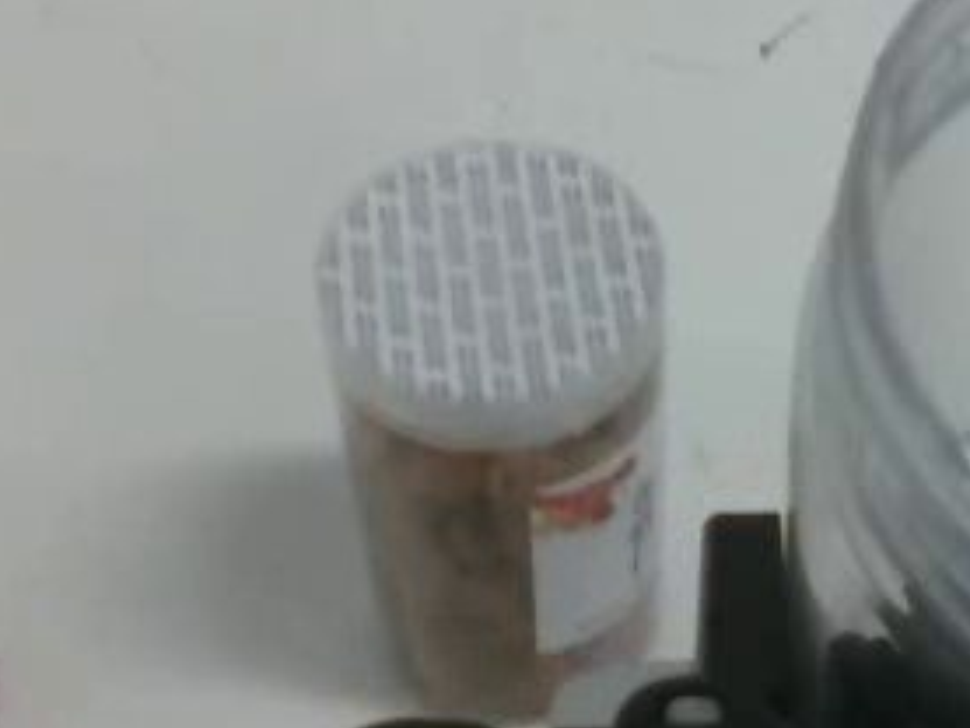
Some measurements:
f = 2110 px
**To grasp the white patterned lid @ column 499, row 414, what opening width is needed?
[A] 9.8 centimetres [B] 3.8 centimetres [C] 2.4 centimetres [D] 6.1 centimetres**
D

